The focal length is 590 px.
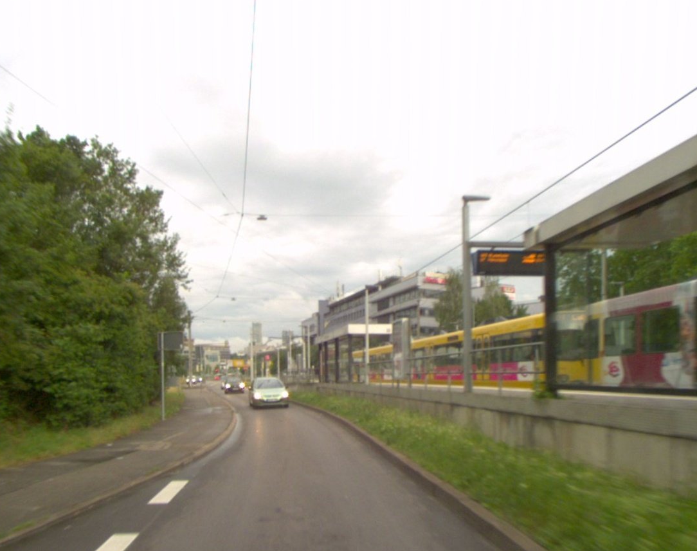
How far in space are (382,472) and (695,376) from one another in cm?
881

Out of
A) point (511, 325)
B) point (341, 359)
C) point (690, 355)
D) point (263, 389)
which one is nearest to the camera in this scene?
point (690, 355)

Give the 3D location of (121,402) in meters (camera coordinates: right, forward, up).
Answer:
(-6.45, 15.65, -3.56)

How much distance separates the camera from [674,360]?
1483 centimetres

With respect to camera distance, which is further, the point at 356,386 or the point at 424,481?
the point at 356,386

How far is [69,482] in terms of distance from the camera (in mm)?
8124

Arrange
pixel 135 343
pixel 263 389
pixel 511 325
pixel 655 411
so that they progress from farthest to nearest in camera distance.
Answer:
pixel 263 389
pixel 511 325
pixel 135 343
pixel 655 411

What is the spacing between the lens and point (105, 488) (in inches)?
309

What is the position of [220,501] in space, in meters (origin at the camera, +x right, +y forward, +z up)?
(-1.75, 7.40, -3.03)

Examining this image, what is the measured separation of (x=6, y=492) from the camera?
7298 mm

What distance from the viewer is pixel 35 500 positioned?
689 cm

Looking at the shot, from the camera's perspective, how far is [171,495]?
782 cm

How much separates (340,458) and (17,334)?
7314 mm

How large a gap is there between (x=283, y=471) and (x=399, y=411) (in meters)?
6.25

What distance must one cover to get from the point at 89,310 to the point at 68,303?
0.52m

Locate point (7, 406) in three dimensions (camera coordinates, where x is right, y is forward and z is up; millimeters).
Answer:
(-7490, 11909, -2824)

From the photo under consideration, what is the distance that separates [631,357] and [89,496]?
1443 centimetres

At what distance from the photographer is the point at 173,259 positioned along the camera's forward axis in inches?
1125

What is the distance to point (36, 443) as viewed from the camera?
10648mm

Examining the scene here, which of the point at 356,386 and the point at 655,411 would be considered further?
the point at 356,386

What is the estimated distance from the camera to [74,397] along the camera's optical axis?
474 inches

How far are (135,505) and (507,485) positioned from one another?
15.4 ft

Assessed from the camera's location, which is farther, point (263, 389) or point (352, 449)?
point (263, 389)
